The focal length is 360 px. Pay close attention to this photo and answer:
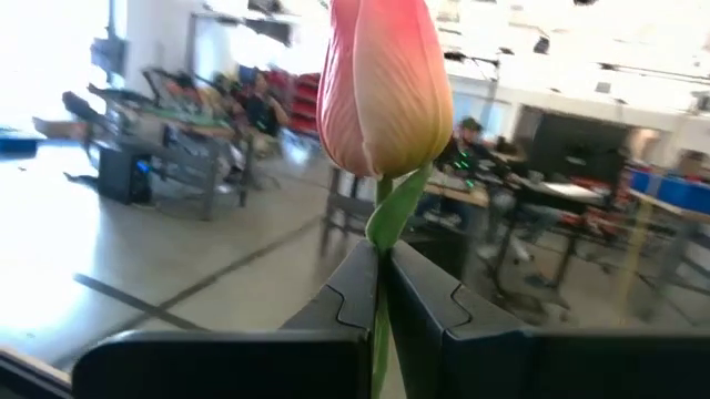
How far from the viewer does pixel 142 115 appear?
3.405m

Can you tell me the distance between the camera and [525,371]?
1.52 inches

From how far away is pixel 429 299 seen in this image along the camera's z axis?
6.9 centimetres

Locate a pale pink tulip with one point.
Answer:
(384, 83)

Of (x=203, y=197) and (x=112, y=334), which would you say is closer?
(x=112, y=334)

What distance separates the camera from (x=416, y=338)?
7.4 cm

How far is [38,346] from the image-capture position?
5.410ft

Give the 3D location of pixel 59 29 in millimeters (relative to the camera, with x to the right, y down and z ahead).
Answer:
(-3231, -1832, 3935)

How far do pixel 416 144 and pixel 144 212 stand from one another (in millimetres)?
3765

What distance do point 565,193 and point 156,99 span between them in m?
3.729

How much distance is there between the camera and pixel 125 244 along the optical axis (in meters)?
2.676

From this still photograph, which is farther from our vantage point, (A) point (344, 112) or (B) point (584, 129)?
(B) point (584, 129)

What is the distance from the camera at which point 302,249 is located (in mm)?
3116

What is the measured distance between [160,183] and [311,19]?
2.639m

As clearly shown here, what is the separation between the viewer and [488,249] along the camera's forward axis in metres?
3.212

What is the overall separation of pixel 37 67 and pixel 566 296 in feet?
18.646

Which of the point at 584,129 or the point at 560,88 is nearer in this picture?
the point at 584,129

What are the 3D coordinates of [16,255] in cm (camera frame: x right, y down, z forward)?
(-216.6, 38.5, 230.0)
